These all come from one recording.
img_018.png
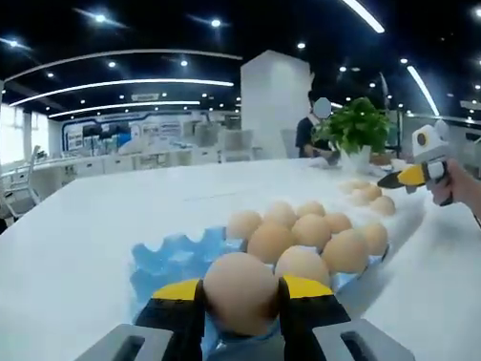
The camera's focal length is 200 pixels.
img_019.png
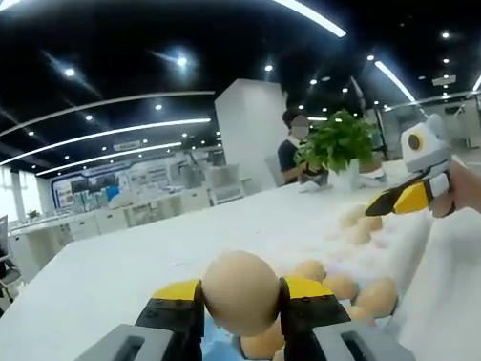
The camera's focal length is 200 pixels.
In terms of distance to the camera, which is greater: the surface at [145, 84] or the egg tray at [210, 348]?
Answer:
the surface at [145, 84]
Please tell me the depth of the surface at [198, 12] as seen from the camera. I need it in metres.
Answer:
1.95m
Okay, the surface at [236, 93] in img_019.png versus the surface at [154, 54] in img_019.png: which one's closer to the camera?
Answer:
the surface at [154, 54] in img_019.png
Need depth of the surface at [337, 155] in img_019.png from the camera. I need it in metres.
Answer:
0.73m
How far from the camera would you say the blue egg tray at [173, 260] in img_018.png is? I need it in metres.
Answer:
0.15m
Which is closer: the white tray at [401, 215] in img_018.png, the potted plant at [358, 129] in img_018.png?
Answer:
the white tray
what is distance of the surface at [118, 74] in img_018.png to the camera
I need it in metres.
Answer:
3.67m
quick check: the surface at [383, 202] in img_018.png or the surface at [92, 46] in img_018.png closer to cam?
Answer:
the surface at [383, 202] in img_018.png
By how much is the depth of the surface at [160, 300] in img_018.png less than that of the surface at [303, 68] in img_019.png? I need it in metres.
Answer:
3.46m
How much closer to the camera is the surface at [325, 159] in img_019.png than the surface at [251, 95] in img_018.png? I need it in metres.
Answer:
2.95m
